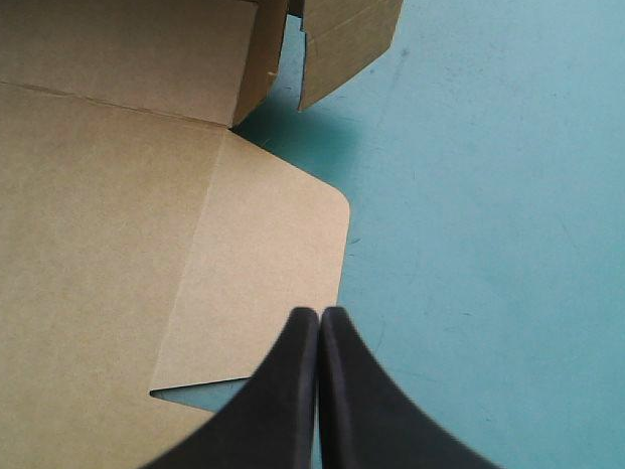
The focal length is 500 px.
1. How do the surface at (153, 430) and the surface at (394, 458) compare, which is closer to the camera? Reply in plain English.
The surface at (394, 458) is closest.
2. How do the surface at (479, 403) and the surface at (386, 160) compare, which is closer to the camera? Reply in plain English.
The surface at (479, 403) is closest.
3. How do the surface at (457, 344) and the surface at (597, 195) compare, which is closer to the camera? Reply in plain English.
The surface at (457, 344) is closest.
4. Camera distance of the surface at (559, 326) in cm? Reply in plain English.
34 cm, roughly.
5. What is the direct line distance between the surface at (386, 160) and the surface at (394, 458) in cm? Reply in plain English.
About 33 cm apart.
